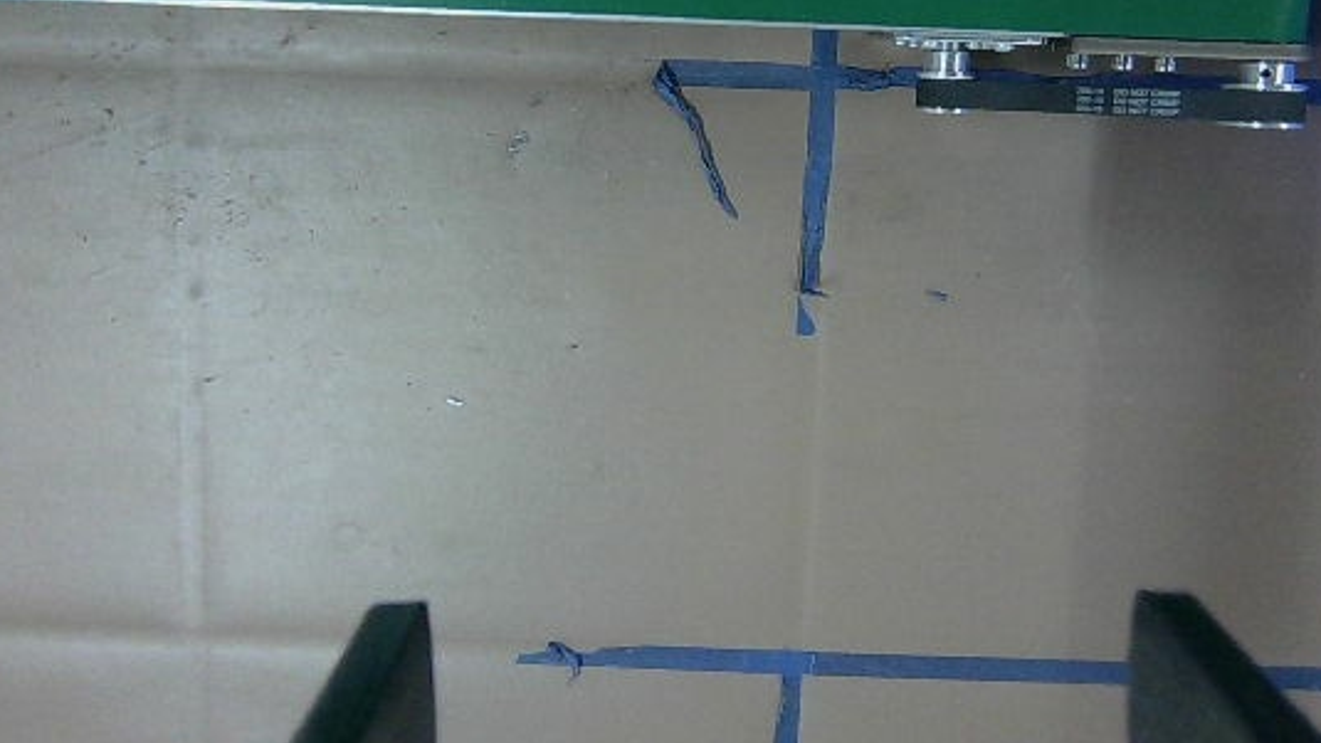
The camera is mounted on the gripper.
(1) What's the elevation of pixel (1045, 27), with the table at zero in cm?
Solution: Pixel (1045, 27) is 7.1 centimetres above the table.
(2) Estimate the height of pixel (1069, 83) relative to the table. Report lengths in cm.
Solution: Pixel (1069, 83) is 5.7 centimetres above the table.
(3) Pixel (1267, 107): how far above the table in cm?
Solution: Pixel (1267, 107) is 7.0 centimetres above the table.
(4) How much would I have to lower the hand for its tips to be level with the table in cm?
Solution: The tool tip's height over the table is 29.5 centimetres.
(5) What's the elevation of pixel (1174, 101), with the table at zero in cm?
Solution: Relative to the table, the height of pixel (1174, 101) is 6.6 centimetres.
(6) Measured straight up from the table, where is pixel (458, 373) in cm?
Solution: Measured up from the table, pixel (458, 373) is at 0.0 centimetres.
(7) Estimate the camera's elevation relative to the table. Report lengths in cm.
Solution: The camera is 44.7 centimetres above the table.
